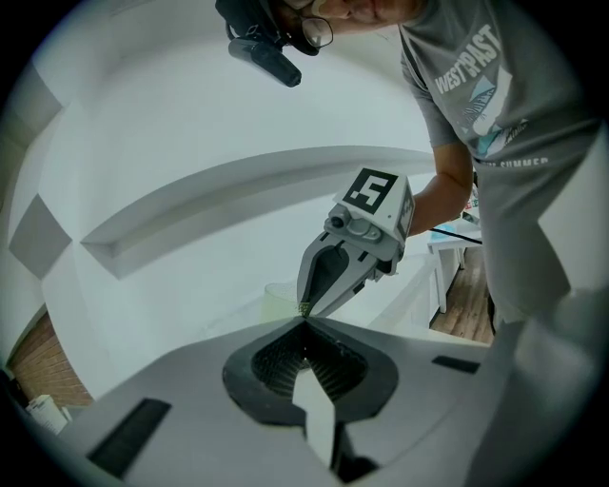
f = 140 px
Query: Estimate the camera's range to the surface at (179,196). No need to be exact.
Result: Estimated at 13 inches.
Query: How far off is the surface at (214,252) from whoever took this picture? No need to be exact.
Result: 17 inches or so.
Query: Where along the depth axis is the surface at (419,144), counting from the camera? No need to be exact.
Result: About 32 inches.
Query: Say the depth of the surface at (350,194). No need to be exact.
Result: The depth is 7 inches.
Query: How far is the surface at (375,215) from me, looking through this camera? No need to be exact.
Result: Maybe 6 inches.
